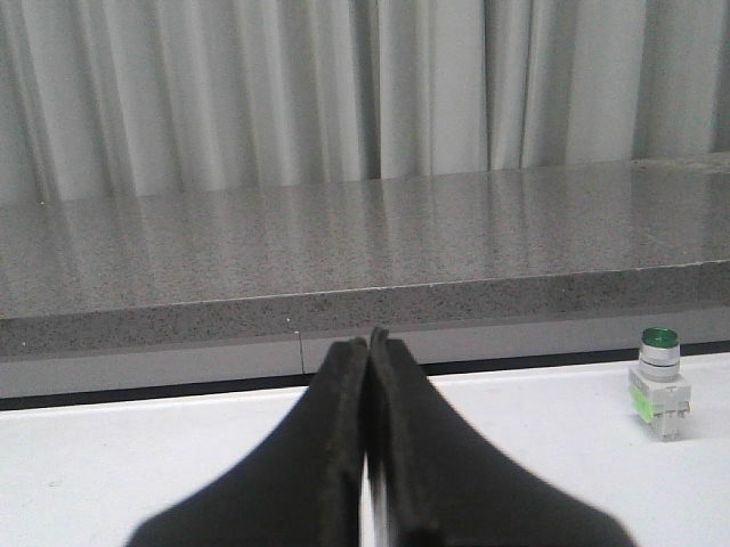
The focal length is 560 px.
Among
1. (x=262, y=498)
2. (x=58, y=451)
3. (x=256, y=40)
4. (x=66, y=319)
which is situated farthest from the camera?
(x=256, y=40)

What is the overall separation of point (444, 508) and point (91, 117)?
1209mm

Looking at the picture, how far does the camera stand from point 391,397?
9.3 cm

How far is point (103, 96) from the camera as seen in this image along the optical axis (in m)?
1.086

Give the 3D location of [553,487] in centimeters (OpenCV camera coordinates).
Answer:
(2.2, 2.8, 6.7)

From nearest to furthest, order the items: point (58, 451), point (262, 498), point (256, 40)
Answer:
point (262, 498) < point (58, 451) < point (256, 40)

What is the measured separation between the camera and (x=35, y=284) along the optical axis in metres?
0.612

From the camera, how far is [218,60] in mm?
1060

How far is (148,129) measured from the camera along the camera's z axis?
1.097 m

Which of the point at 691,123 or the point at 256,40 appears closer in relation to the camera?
the point at 256,40

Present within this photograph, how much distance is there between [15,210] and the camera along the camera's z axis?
3.596 feet

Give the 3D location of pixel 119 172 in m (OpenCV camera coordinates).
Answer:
(-0.499, -0.153, 1.139)

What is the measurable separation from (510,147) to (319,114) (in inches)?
15.13

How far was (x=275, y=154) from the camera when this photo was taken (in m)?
1.122

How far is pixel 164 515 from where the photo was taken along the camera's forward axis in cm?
6.0

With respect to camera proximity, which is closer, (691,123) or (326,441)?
(326,441)

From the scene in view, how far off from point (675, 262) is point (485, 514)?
52.4cm

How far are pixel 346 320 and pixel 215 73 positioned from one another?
720 millimetres

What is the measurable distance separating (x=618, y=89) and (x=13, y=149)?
46.86 inches

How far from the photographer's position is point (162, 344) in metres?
0.528

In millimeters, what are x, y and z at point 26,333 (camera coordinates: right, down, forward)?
(-311, 78, 518)

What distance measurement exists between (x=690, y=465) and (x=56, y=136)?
3.689ft

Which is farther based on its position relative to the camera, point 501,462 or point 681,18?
point 681,18
